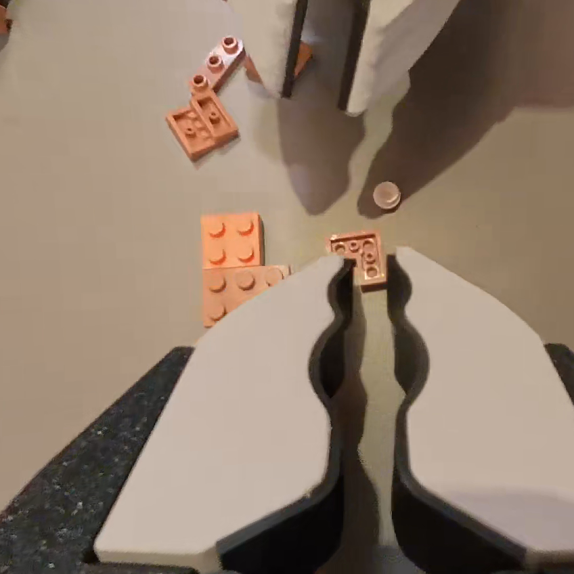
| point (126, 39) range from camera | 0.190 m |
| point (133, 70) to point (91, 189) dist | 0.042 m |
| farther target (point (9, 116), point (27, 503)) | point (9, 116) |
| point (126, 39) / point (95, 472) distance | 0.156 m |
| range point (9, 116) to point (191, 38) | 0.062 m |
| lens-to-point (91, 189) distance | 0.177 m |
